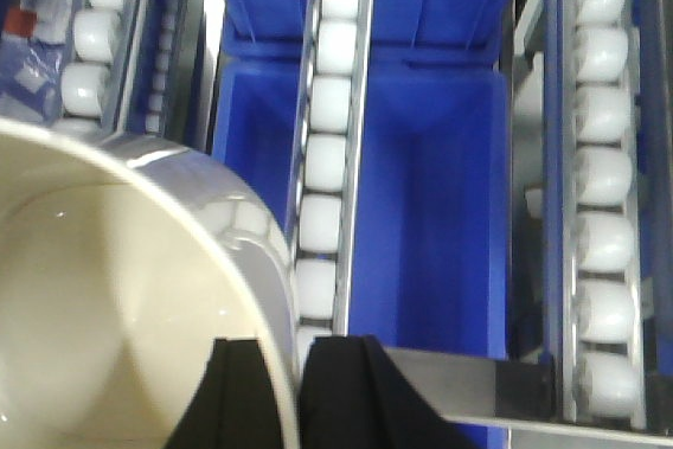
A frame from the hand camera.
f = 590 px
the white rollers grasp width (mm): 22
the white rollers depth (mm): 336
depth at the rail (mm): 332
